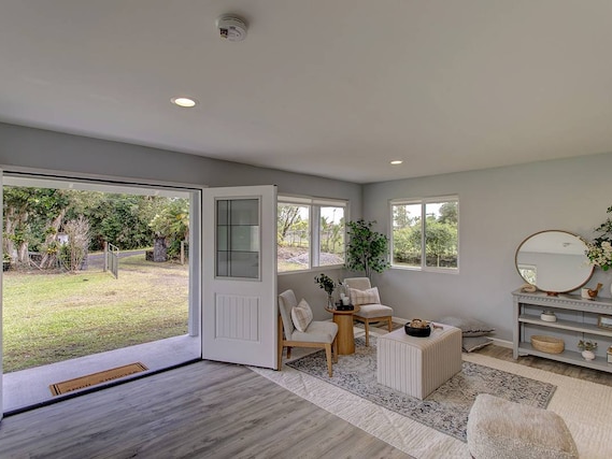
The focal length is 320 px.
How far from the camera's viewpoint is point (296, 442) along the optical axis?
2.41 meters

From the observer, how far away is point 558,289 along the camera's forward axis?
406 cm

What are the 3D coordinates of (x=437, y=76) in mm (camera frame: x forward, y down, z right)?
(1900, -883, 755)

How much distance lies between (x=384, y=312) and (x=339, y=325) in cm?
87

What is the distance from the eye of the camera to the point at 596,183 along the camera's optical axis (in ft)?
12.8

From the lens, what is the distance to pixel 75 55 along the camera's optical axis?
1.63 meters

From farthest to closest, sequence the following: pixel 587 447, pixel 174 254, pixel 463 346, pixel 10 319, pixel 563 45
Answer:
pixel 174 254 > pixel 10 319 > pixel 463 346 > pixel 587 447 > pixel 563 45

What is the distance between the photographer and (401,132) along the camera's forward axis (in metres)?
3.00

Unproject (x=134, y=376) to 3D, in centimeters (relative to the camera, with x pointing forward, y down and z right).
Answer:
(337, 155, -180)

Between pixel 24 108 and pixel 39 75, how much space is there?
0.71 m

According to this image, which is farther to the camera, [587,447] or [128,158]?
[128,158]

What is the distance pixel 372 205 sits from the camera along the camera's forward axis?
606 cm

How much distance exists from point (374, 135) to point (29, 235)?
8.33 meters

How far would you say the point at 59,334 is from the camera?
4.89 meters

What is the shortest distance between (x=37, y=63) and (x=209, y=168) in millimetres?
2313

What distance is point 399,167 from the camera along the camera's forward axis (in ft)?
15.0

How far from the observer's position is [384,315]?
15.2 feet

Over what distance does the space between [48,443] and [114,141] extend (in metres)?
2.61

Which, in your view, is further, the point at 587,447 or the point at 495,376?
the point at 495,376

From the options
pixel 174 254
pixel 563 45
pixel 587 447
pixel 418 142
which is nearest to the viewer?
pixel 563 45

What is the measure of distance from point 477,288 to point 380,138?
2966 millimetres

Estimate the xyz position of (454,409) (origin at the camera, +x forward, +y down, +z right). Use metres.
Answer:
(2.87, 1.56, 1.29)

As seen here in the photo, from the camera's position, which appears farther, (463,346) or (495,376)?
(463,346)
